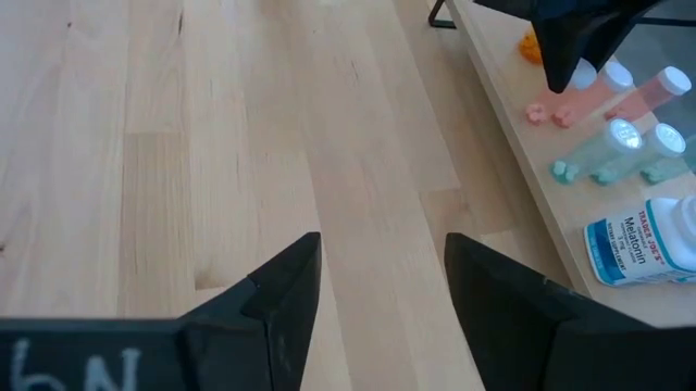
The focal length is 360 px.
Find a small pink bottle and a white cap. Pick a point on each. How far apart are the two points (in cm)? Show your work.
Small pink bottle: at (668, 86), depth ≈ 30.6 cm
White cap: at (622, 137), depth ≈ 25.1 cm
Offset across the image ≈ 9.9 cm
Depth offset = 30.6 − 25.1 = 5.5 cm
Distance = √(offset across the image² + depth offset²) = √(9.9² + 5.5²) = 11.3 cm
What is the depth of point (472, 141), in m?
0.361
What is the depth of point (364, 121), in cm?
33.9
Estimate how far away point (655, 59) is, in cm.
215.7
